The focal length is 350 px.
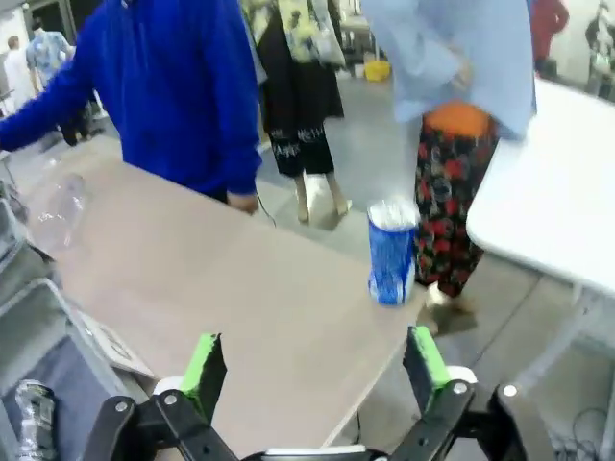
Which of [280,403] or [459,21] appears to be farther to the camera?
[459,21]

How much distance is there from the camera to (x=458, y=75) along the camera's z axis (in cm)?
59.9

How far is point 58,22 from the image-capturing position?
3.525 metres

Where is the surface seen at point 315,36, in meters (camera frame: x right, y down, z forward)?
(0.037, -0.866, 1.309)

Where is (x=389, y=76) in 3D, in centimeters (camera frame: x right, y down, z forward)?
(109.3, -213.9, 414.9)

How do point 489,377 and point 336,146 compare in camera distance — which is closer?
point 489,377

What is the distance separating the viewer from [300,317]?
0.405 m

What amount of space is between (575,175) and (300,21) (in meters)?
1.235

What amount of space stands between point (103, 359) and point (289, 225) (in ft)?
5.472

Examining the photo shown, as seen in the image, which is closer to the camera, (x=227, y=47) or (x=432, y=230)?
(x=227, y=47)

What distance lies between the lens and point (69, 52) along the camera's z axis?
2906 millimetres

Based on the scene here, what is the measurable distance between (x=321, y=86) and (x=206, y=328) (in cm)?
136.7

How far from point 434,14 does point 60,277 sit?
88.3 cm

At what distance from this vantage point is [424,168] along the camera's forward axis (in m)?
0.861

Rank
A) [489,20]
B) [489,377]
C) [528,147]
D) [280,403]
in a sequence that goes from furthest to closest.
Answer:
1. [489,377]
2. [528,147]
3. [489,20]
4. [280,403]

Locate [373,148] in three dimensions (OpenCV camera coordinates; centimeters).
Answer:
(51.3, -69.4, 258.6)

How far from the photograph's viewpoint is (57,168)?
0.905 meters

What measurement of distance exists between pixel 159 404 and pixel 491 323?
4.831 ft

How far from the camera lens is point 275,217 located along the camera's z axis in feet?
6.570

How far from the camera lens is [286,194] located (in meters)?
2.178

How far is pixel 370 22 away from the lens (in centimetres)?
51.1

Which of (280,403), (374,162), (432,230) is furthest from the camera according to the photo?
(374,162)

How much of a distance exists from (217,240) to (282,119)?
1.191 metres
